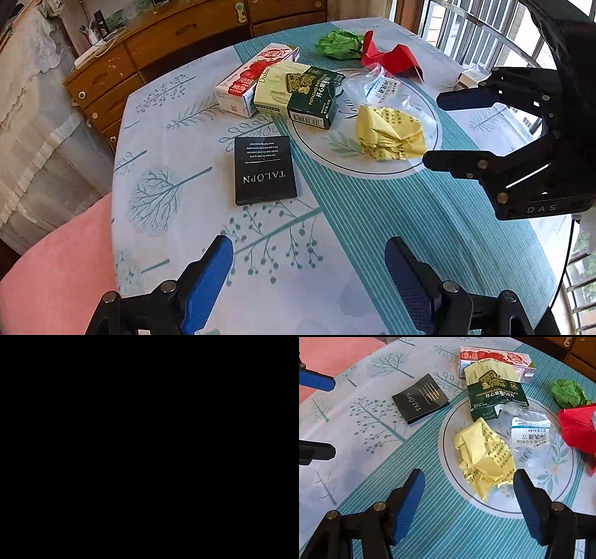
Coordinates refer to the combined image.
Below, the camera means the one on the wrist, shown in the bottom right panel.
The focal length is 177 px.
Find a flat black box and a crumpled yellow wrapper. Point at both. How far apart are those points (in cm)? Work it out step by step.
Flat black box: pixel (420, 399), depth ≈ 25.7 cm
Crumpled yellow wrapper: pixel (484, 455), depth ≈ 18.0 cm
Gap across the image ≈ 11.3 cm
Depth gap = 25.7 - 18.0 = 7.7 cm
Straight-line distance = √(gap across the image² + depth gap²) = √(11.3² + 7.7²) = 13.7 cm
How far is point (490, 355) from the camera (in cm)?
29.6
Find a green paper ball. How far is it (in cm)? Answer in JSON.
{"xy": [568, 391], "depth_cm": 27.0}
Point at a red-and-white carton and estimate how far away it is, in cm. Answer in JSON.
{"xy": [494, 357], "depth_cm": 29.2}
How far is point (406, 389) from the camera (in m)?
0.265
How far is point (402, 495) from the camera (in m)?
0.087
